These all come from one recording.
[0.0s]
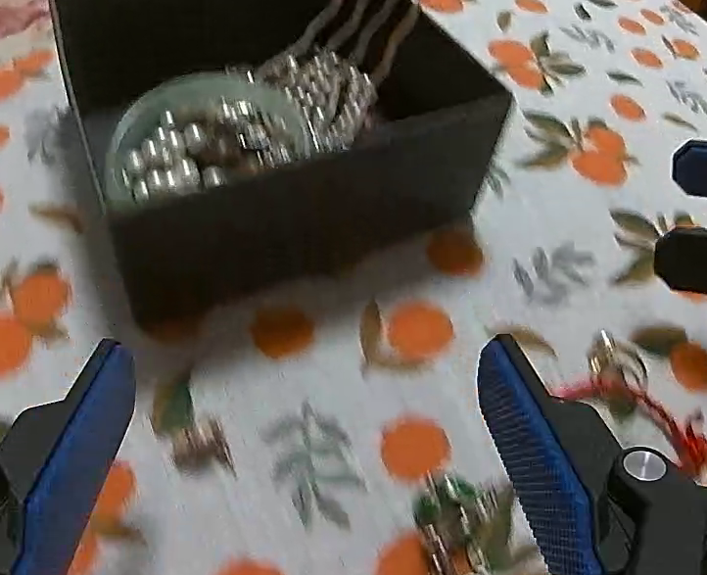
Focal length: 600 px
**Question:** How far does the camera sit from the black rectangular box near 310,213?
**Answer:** 17.2 centimetres

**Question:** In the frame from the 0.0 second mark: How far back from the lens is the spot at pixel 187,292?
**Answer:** 17.4 centimetres

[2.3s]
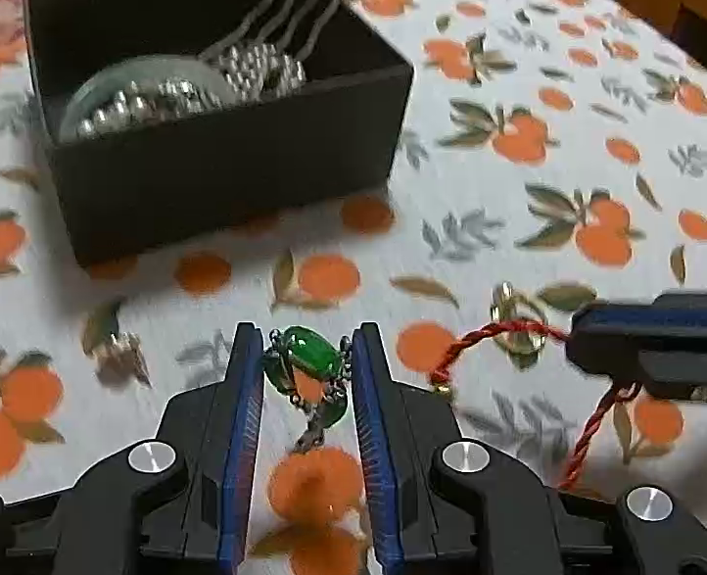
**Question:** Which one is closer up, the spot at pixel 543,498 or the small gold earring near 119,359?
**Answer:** the spot at pixel 543,498

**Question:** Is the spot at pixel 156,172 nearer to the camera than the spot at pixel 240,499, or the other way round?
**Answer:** the spot at pixel 240,499

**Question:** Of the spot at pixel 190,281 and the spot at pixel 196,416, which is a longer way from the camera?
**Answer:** the spot at pixel 190,281

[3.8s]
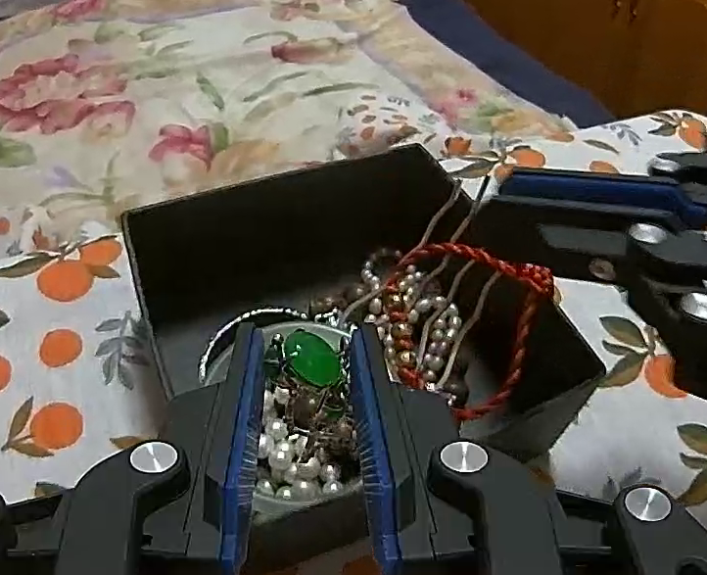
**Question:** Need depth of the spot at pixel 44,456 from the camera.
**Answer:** 20.3 centimetres

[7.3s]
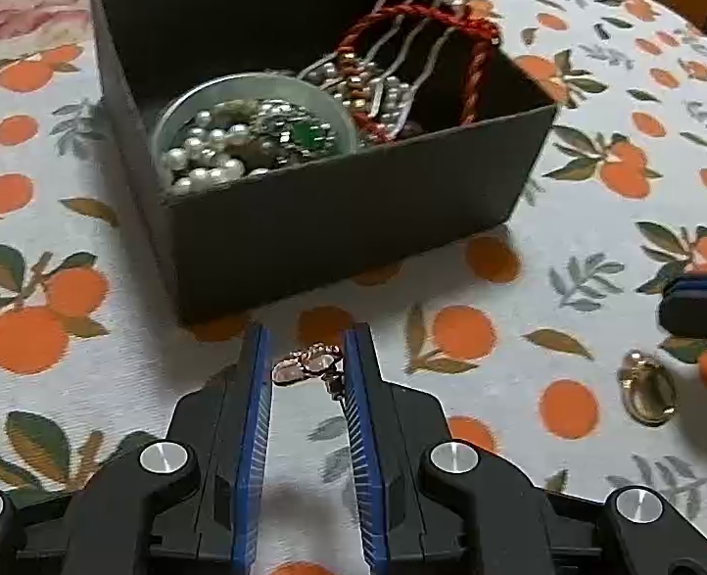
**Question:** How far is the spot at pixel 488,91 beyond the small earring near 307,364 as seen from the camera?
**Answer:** 7.1 centimetres

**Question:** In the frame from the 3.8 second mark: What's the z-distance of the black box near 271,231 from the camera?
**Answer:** 24.4 centimetres

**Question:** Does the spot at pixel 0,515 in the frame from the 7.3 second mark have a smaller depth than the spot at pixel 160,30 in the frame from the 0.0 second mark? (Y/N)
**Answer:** Y

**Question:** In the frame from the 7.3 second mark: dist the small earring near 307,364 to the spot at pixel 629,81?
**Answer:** 28.3 centimetres

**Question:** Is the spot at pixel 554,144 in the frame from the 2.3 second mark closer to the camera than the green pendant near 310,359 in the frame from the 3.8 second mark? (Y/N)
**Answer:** N

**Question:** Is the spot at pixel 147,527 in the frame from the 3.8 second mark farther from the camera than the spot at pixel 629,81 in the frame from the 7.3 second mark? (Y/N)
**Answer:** N

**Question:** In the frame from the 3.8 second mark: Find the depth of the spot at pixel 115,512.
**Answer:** 7.1 centimetres

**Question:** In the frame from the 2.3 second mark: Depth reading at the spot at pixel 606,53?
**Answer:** 36.1 centimetres

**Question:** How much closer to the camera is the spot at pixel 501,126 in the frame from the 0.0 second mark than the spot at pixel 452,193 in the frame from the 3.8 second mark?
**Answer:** 4.2 centimetres

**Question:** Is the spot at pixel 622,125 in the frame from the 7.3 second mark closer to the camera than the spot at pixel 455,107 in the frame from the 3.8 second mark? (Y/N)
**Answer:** Y

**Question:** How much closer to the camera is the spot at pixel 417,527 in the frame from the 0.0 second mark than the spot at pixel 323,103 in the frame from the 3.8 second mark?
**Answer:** 72.9 centimetres

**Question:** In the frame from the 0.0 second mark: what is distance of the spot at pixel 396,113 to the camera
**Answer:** 23.6 centimetres

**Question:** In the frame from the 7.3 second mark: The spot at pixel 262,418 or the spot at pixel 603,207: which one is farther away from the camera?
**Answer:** the spot at pixel 603,207

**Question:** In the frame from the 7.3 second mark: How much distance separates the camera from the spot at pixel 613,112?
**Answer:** 29.0 centimetres

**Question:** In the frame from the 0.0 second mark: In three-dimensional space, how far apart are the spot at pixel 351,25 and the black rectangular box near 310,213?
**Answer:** 10.5 centimetres

